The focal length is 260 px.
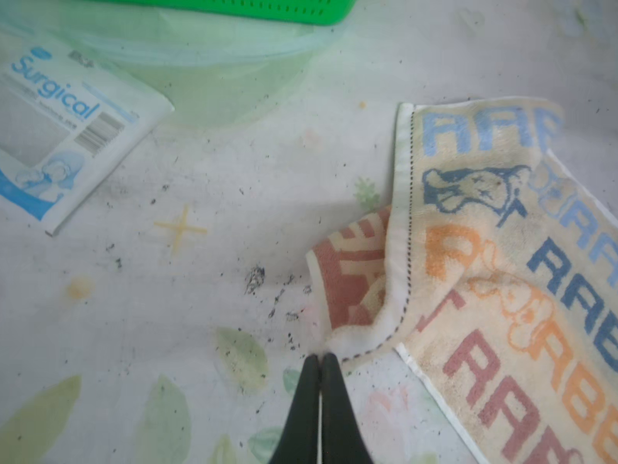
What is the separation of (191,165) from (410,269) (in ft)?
0.531

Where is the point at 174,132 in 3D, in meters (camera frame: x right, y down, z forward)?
(-0.098, -0.069, 0.194)

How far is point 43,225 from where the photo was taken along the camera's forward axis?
0.163 m

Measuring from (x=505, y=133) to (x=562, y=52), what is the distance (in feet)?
0.785

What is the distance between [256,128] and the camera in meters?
0.206

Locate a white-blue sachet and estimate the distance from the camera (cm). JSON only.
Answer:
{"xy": [47, 132], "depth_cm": 17.3}

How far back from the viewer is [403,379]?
0.602 ft

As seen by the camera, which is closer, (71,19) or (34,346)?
(34,346)

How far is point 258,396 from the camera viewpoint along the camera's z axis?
16.7cm

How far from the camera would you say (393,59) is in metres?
0.249

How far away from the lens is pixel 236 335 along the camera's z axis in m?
0.172

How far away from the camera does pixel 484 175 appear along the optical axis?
0.181 metres

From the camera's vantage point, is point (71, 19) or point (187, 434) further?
point (71, 19)

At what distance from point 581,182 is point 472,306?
19.7cm

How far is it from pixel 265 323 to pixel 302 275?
0.039m

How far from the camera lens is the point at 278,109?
21.3cm

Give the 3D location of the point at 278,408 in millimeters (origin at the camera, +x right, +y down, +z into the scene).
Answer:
(-18, 103, 167)

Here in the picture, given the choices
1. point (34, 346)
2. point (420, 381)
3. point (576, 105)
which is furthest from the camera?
point (576, 105)
